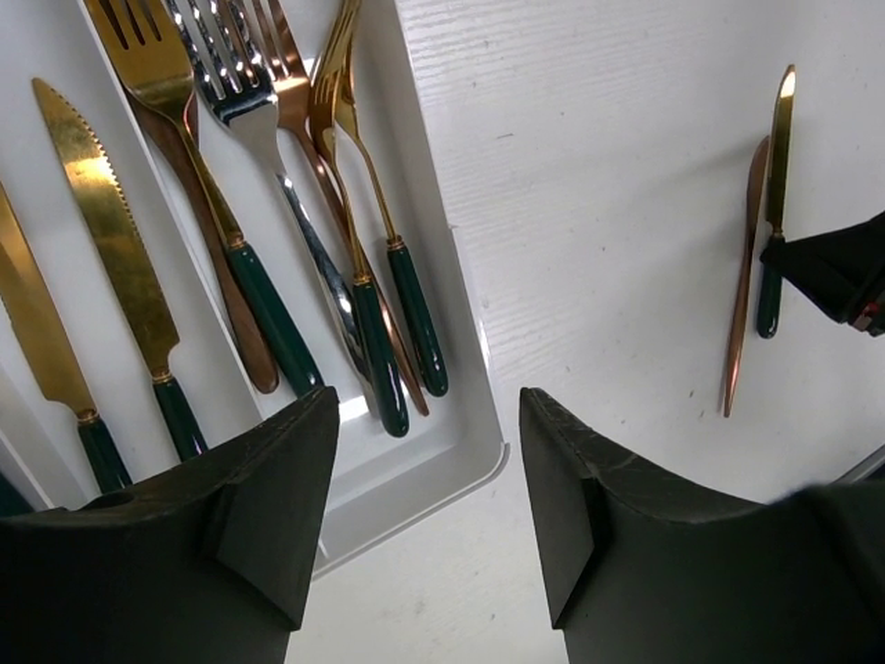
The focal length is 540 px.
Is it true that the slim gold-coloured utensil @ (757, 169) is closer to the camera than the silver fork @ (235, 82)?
No
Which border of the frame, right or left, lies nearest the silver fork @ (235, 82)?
Left
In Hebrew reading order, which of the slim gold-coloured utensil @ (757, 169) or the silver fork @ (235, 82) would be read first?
The slim gold-coloured utensil
